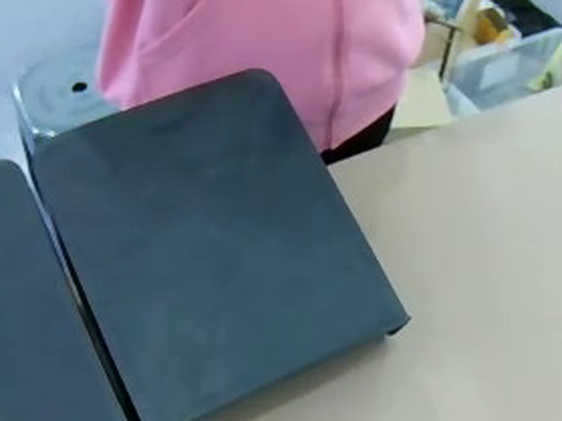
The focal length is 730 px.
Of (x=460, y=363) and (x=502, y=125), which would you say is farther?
(x=502, y=125)

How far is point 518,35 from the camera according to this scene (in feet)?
6.923

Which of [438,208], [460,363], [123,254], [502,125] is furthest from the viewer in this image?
[502,125]

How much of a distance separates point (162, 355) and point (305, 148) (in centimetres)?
20.3

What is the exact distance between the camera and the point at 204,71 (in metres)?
0.706

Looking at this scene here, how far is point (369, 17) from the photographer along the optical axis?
0.727 metres

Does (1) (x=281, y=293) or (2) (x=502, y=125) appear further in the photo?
(2) (x=502, y=125)

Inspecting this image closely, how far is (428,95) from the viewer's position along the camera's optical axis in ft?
5.804

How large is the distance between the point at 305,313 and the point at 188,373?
9.7 cm

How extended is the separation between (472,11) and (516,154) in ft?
4.110

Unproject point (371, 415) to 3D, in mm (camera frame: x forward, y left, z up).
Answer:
(555, -71, -160)

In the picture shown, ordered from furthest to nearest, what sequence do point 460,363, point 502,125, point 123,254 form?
point 502,125 > point 460,363 > point 123,254

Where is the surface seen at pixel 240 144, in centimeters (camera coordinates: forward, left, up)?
(58.6, 3.2, 5.4)

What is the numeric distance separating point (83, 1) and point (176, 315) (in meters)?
2.238

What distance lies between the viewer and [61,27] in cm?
241.2

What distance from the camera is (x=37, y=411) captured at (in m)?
0.477

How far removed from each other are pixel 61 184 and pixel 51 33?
2033mm

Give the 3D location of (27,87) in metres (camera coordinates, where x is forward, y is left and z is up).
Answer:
(1.534, 0.554, 0.280)

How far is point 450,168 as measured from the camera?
722mm

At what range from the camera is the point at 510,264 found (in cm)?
64.9

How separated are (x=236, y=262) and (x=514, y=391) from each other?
252mm

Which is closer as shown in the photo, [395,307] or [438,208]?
[395,307]

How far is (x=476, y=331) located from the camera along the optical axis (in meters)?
0.604
